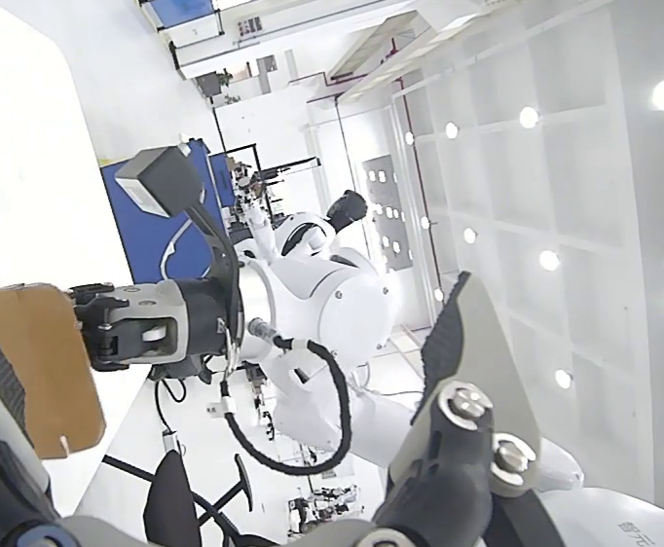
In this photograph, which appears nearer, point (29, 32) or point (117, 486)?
point (29, 32)

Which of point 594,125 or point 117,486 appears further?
point 594,125

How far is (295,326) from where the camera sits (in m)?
0.341

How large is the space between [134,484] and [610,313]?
5.106 meters

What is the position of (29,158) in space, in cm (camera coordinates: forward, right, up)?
(50.9, -37.2, 14.5)

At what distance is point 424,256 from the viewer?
7.910 meters

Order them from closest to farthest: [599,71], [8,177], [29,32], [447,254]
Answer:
[8,177], [29,32], [599,71], [447,254]

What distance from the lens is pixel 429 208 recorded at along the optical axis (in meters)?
7.852

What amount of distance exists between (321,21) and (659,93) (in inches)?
138.82

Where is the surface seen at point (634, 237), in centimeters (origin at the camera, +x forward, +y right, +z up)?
(507.1, 281.5, 34.4)

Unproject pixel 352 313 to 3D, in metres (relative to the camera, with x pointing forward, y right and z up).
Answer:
(0.362, 0.015, -0.030)

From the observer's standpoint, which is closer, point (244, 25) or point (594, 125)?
point (594, 125)

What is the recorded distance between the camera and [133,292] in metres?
0.311

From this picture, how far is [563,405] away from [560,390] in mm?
189

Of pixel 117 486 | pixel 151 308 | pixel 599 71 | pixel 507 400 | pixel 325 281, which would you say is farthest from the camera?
pixel 599 71

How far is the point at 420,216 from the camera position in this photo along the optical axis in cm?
785.7

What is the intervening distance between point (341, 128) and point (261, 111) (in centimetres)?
126.0

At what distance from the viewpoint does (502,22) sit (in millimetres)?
5763

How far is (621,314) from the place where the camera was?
540.8cm

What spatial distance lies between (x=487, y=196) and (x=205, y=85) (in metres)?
4.346

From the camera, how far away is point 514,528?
0.277 ft

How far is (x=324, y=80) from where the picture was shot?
24.006 ft

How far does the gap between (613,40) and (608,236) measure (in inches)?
73.20
